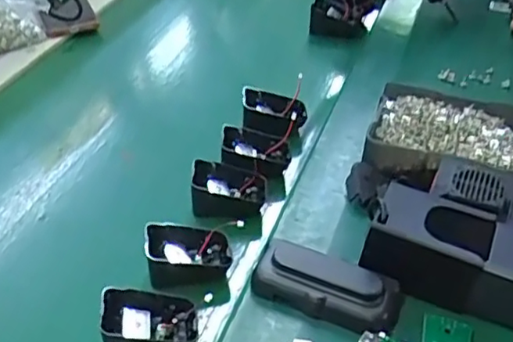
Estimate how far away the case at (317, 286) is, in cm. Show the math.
Opposite edges: (257, 265), (399, 312)
True size ≈ 11.3 cm
Size in pixels = √((399 − 257)² + (312 − 265)²) = 150 px
Focal length ≈ 600 px
Distance from the camera = focal length × true size ÷ size in pixels = 600 × 11.3 ÷ 150 = 45.2 cm
